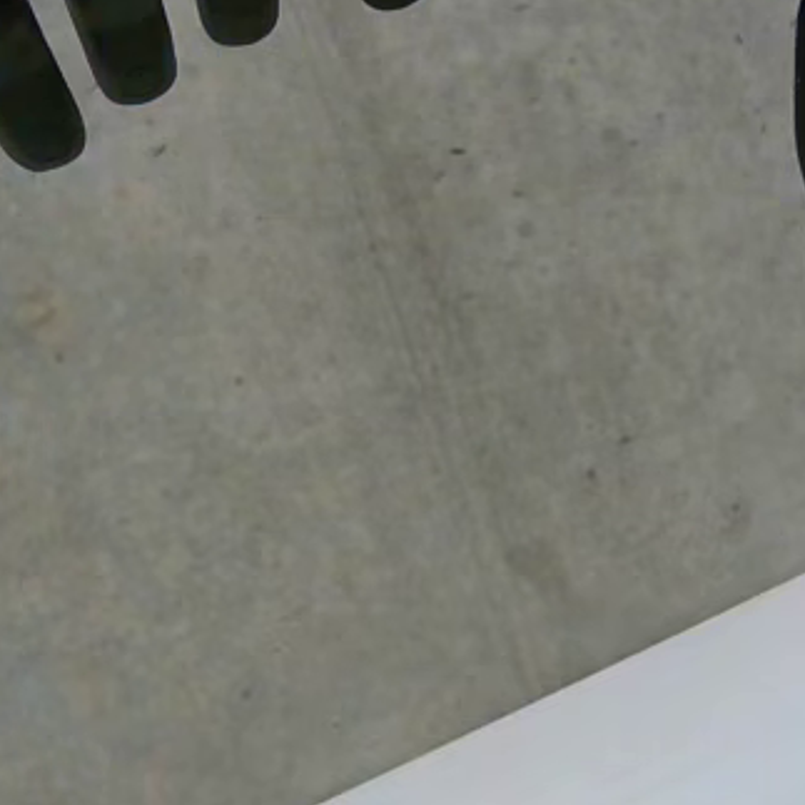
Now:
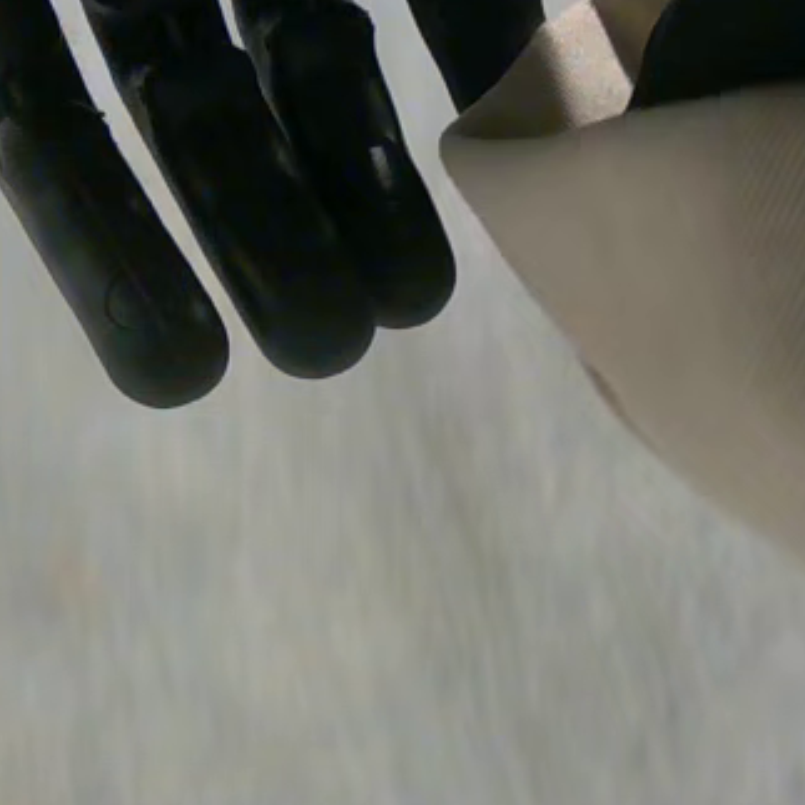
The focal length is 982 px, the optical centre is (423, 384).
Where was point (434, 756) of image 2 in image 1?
[400, 482]
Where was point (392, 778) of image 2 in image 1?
[361, 502]
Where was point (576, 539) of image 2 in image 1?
[537, 282]
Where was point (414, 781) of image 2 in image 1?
[382, 504]
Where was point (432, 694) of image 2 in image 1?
[398, 426]
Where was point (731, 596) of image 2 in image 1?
[684, 338]
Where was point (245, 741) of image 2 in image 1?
[221, 468]
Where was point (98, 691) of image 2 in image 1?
[79, 423]
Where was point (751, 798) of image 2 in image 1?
[692, 521]
